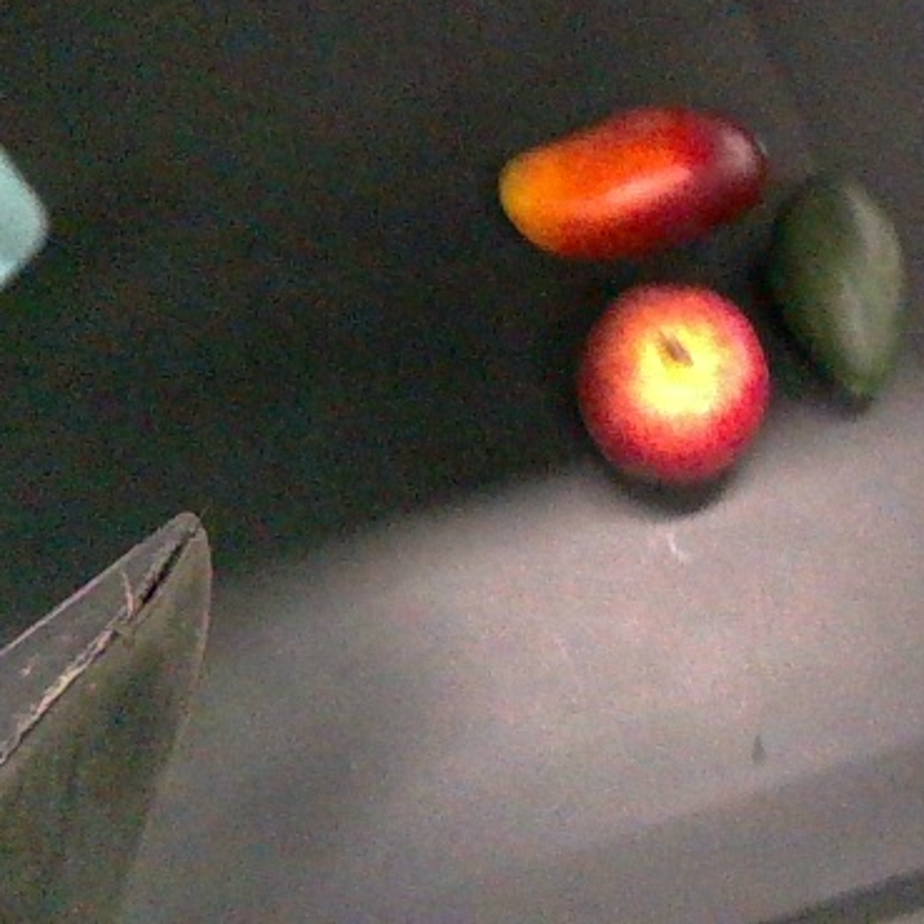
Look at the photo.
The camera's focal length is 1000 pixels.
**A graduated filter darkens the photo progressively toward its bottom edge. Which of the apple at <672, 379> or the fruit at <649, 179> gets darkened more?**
the apple

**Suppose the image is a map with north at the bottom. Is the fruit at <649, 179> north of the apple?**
no

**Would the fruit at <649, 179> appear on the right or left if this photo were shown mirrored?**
left

